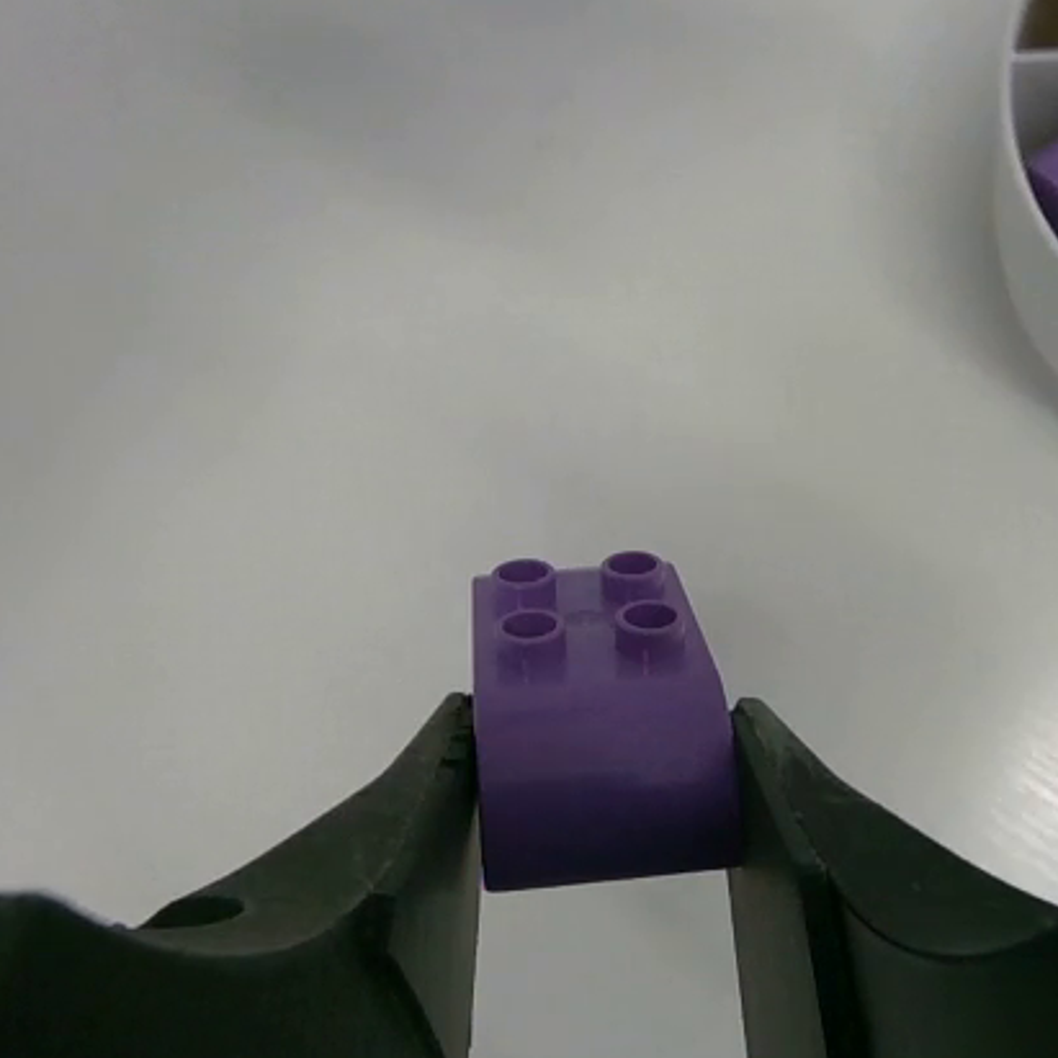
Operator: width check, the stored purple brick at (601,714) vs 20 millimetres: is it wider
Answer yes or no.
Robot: Yes
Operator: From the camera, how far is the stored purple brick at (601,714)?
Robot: 127 millimetres
